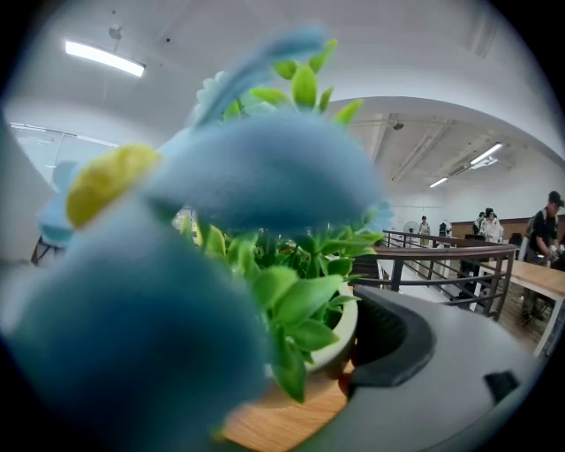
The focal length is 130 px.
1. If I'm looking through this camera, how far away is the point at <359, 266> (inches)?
approx. 183.1 inches
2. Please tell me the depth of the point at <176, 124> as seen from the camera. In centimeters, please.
approx. 209.0 centimeters
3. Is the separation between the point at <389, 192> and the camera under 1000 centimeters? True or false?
true
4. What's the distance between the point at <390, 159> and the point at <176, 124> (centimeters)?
approx. 643.0 centimeters
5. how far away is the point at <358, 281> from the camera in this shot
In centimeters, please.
approx. 86.5 centimeters
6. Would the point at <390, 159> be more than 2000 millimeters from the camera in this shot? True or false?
true
